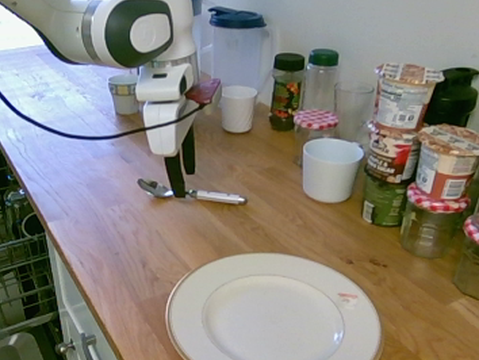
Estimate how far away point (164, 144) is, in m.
0.751
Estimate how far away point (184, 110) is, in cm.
81.2
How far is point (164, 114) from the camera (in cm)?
73.4
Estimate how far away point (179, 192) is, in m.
0.851
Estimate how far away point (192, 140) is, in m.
0.892
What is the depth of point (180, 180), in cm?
83.3
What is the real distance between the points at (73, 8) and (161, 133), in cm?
19.9
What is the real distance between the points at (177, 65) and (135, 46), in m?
0.097
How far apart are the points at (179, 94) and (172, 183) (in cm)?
16.0
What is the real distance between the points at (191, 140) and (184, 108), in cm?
8.9
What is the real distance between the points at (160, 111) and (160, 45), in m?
0.089
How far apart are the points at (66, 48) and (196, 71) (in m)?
0.189
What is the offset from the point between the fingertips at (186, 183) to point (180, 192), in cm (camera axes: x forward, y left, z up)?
-4.5, 0.9, -1.9
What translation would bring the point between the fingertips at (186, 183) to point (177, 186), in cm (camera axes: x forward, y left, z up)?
-5.3, 1.3, -0.9
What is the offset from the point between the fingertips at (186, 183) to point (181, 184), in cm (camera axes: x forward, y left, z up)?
-5.7, 0.6, -0.7
